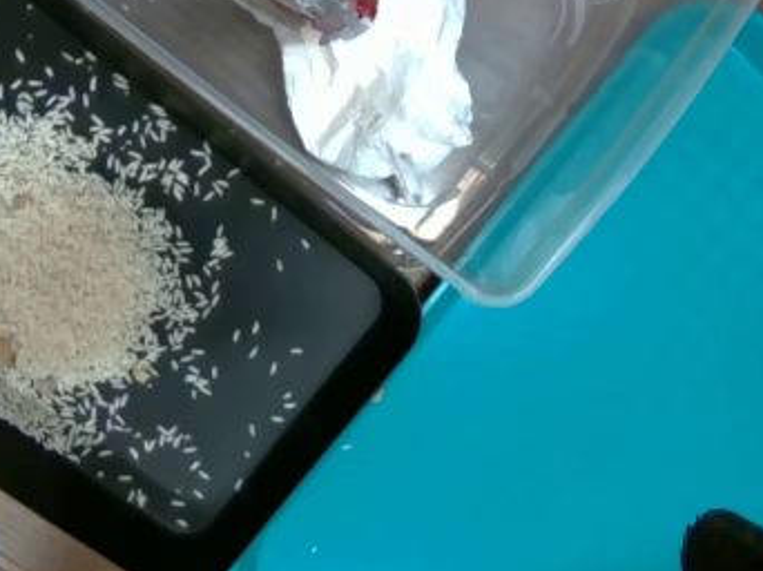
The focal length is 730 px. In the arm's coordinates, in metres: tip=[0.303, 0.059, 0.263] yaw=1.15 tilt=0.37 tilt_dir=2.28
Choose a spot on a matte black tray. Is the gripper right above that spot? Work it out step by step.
Matte black tray: at (177, 558)
Where the gripper would land: (252, 283)
Offset right in the picture ~ -0.039 m
Offset up in the picture ~ -0.142 m
Picture right, in the arm's axes = (cos(yaw), sin(yaw)) = (cos(1.15), sin(1.15)) = (0.408, 0.913)
Picture up, in the arm's axes = (-sin(yaw), cos(yaw)) = (-0.913, 0.408)
Move = offset right * picture right + offset up * picture up = -0.039 * (0.408, 0.913) + (-0.142) * (-0.913, 0.408) = (0.114, -0.094) m
Target = tip + move = (0.303, 0.059) + (0.114, -0.094) = (0.417, -0.035) m
Distance to move = sqrt(0.114**2 + (-0.094)**2) = 0.148 m
Lined up (within 0.02 m)? 0.148 >= 0.02, so no
